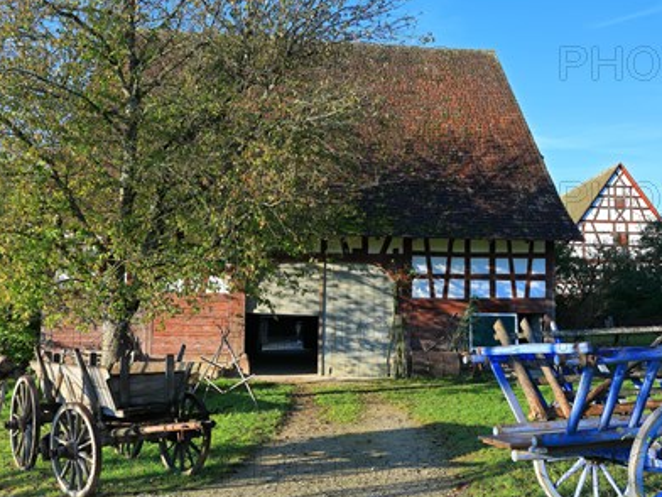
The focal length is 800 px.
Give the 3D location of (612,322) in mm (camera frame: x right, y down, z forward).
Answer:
(8676, 2269, 24245)

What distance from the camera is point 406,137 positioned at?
19253mm

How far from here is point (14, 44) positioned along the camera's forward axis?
9.51 meters

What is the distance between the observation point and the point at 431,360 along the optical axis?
17.2m

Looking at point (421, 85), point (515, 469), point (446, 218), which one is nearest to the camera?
point (515, 469)

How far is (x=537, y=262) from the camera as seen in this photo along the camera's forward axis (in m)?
18.1

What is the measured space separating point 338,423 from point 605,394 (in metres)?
6.11

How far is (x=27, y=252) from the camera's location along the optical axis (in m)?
9.31

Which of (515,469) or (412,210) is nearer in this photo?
(515,469)

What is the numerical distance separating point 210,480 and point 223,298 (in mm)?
9587

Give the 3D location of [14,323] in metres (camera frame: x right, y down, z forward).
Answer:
(-6.34, 1.51, 16.61)

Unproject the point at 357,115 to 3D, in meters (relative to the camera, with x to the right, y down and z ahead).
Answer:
(0.38, -1.92, 11.59)

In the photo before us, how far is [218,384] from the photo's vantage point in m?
15.7

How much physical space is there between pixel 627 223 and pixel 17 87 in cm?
3238

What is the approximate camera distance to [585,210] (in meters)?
36.5

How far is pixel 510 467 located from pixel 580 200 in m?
31.9

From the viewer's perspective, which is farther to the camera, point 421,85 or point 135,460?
point 421,85

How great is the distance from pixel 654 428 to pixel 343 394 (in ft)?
32.8

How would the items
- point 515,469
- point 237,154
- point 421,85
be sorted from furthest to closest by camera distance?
1. point 421,85
2. point 237,154
3. point 515,469

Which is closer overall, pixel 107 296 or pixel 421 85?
pixel 107 296

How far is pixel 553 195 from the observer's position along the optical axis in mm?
18228

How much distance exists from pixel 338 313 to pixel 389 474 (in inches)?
358

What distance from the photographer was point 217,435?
10.9 meters
